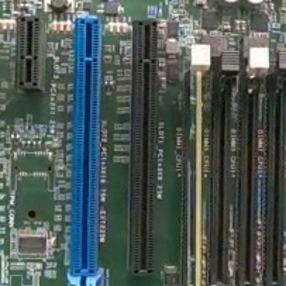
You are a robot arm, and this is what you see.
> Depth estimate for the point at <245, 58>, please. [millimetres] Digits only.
198
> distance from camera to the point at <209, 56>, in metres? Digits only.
0.19
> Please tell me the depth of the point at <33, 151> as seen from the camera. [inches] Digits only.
8
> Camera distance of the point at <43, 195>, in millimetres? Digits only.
203
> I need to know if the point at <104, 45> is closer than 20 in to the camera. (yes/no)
yes
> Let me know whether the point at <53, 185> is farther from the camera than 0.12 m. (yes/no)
yes
